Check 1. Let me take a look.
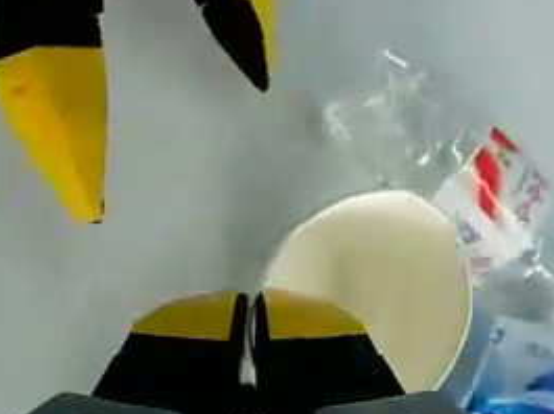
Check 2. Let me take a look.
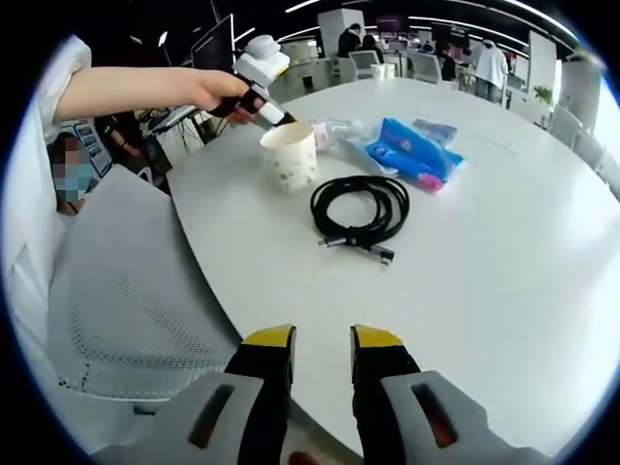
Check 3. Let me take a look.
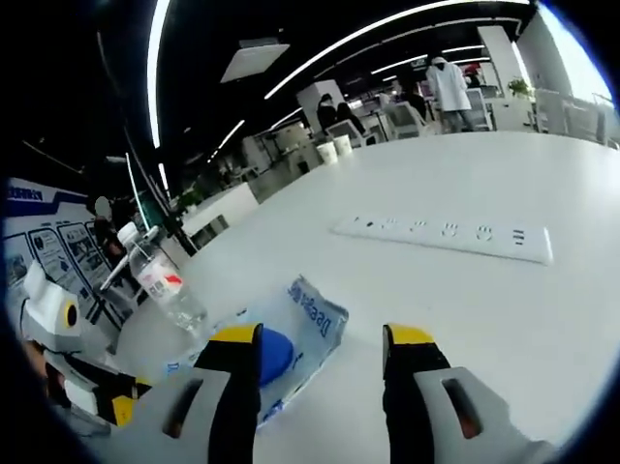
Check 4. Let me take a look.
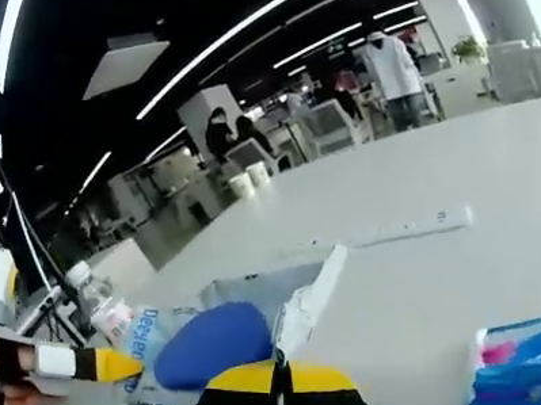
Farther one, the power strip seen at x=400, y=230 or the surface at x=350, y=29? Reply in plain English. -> Probably the surface at x=350, y=29.
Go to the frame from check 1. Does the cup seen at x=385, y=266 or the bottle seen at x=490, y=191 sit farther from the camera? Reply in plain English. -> That's the bottle.
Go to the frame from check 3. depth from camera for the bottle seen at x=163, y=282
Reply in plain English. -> Looks like 20.3 centimeters.
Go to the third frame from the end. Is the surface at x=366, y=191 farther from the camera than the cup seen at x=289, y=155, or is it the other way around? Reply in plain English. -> The surface at x=366, y=191 is further.
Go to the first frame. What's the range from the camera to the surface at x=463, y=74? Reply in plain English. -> Its depth is about 25.2 centimeters.
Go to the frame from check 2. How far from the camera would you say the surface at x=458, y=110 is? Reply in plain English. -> Depth: 42.1 centimeters.
